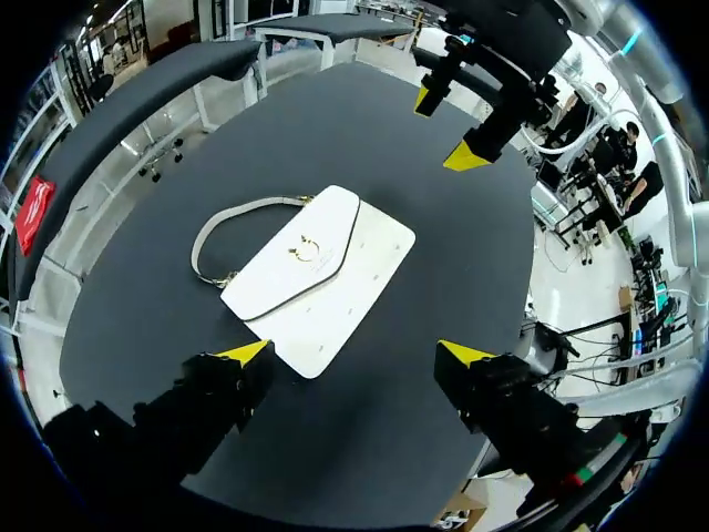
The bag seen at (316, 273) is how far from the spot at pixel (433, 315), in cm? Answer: 17.5 centimeters
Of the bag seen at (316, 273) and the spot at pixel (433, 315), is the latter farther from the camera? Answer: Yes
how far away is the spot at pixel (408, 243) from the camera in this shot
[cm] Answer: 26.8 centimeters
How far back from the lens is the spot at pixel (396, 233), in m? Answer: 0.270 meters
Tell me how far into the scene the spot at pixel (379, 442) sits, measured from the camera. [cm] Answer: 22.8 centimeters
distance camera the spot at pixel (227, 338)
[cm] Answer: 24.3 centimeters
